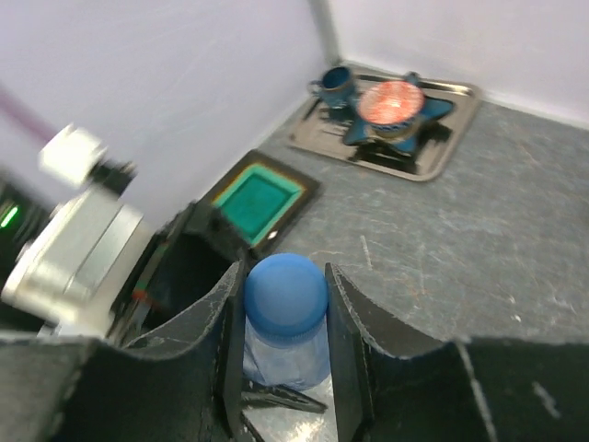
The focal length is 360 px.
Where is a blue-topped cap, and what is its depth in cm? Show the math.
Location: (285, 292)
Endpoints: (285, 253), (285, 343)
Span in pixels = 343 − 253 = 90 px
Real span ≈ 3.3 cm
Depth = focal length × real span / span in pixels = 360 × 3.3 / 90 = 13.2 cm
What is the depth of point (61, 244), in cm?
13.3
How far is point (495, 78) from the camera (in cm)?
67.7
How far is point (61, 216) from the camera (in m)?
0.136
